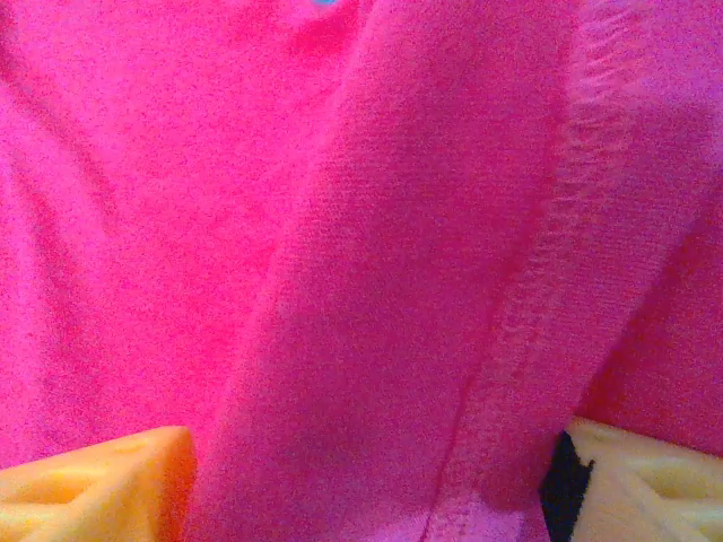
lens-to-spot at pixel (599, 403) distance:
8.9 cm
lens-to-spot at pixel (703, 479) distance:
6.7 cm
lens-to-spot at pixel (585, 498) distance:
7.3 cm
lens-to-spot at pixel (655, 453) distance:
7.1 cm
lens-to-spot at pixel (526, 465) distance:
8.8 cm
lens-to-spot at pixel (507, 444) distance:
8.6 cm
